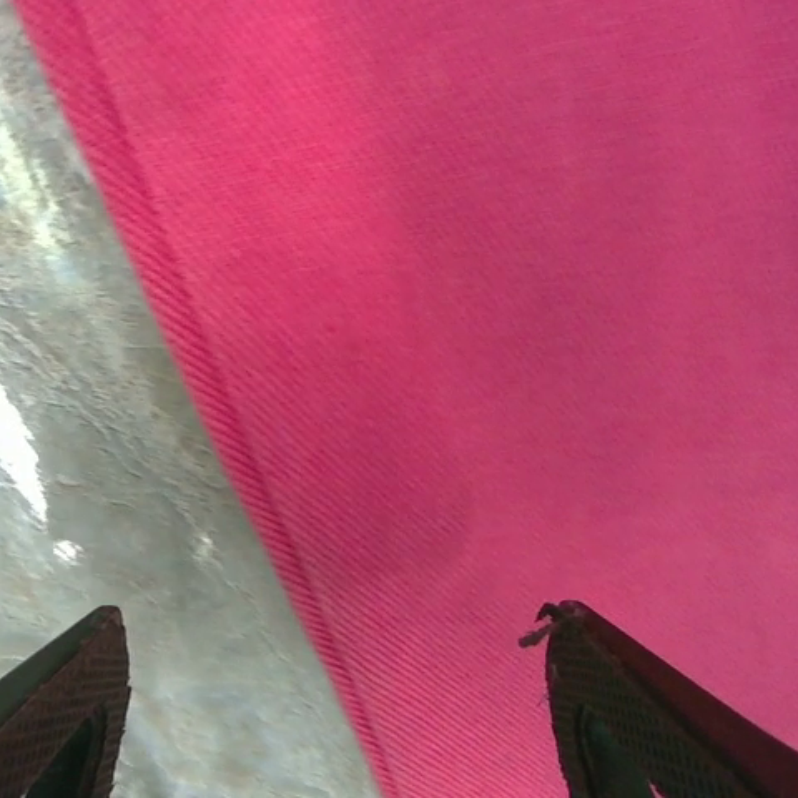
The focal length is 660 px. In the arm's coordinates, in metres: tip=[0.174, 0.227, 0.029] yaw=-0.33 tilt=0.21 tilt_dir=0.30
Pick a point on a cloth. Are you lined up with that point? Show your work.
Cloth: at (494, 270)
Going straight down, the gripper lands at: (314, 554)
Offset right in the image ≈ 0.030 m
Offset up in the image ≈ 0.049 m
Image right, in the arm's axes = (cos(yaw), sin(yaw)) = (cos(-0.33), sin(-0.33)) = (0.946, -0.324)
Image up, in the arm's axes = (-sin(yaw), cos(yaw)) = (0.324, 0.946)
Move = offset right × image right + offset up × image up = 0.030 × (0.946, -0.324) + 0.049 × (0.324, 0.946) = (0.044, 0.037) m
Target = tip + move = (0.174, 0.227) + (0.044, 0.037) = (0.218, 0.264) m
Distance to move = √(0.044² + 0.037²) = 0.057 m
Lined up (within 0.02 m)? 0.057 ≥ 0.02, so no
